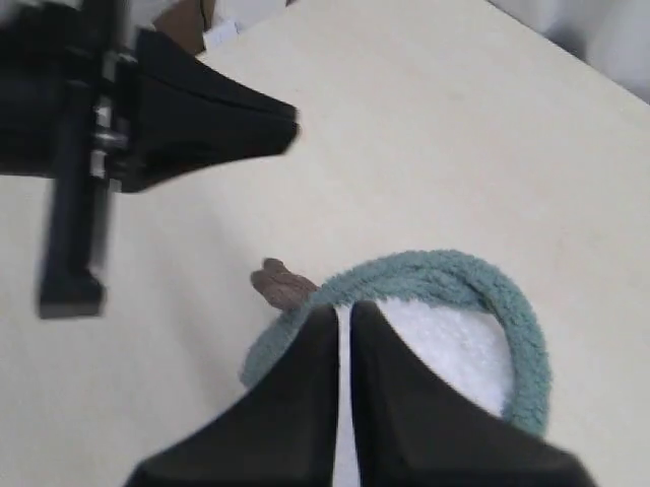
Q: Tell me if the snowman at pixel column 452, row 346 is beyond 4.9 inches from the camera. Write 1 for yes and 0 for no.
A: 1
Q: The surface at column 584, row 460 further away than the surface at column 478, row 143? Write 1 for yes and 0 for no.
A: 0
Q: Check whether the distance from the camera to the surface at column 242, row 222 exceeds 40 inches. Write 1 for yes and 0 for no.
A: 0
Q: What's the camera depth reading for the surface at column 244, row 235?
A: 18.0 inches.
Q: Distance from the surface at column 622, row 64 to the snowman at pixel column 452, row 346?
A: 16.1 inches.
